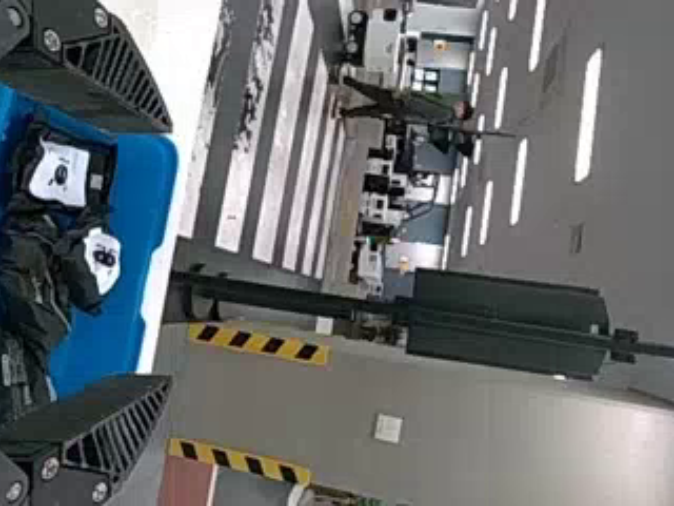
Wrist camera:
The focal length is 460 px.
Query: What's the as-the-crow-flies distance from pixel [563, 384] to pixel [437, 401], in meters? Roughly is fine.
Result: 0.7
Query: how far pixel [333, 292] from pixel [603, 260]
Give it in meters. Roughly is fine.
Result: 4.1
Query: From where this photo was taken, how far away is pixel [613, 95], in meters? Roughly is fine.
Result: 3.9
